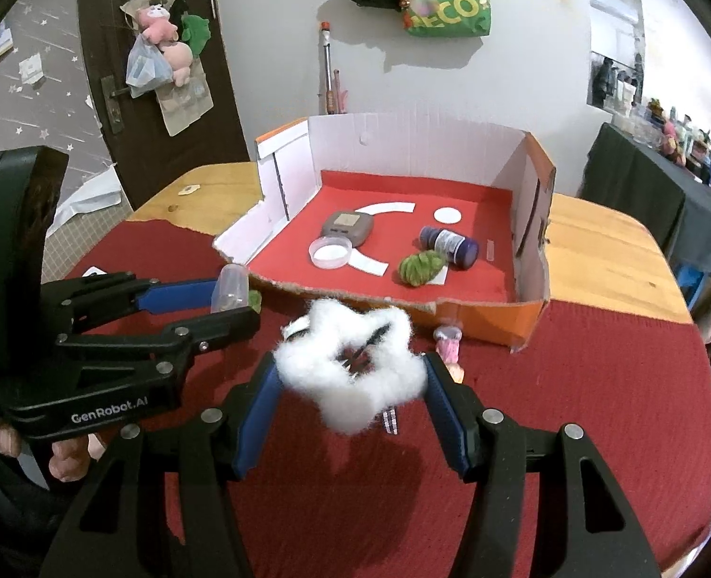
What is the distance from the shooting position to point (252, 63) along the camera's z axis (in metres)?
1.108

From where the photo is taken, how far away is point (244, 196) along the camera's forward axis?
436 millimetres

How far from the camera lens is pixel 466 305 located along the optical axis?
16.3cm

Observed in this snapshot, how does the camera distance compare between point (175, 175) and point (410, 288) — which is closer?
point (410, 288)

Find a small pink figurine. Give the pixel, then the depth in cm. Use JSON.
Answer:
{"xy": [449, 344], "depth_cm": 19.4}

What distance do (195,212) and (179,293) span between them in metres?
0.333

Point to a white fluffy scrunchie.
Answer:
(352, 367)

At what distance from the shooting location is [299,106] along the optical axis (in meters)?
1.249

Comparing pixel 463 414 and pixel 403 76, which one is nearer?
pixel 463 414

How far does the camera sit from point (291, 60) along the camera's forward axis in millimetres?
1062

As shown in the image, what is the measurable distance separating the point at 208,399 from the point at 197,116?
146.9cm

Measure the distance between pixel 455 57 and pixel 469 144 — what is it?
0.988 metres

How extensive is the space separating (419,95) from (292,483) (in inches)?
52.65

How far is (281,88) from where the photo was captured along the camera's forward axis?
119.2 cm

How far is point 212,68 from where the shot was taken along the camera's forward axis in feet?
3.469

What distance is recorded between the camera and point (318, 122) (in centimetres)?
33.3

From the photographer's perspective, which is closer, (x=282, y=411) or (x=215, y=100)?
(x=282, y=411)

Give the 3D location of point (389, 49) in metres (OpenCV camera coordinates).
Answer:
(0.148, -0.998, 0.914)

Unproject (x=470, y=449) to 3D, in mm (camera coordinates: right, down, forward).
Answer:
(31, 43, 66)
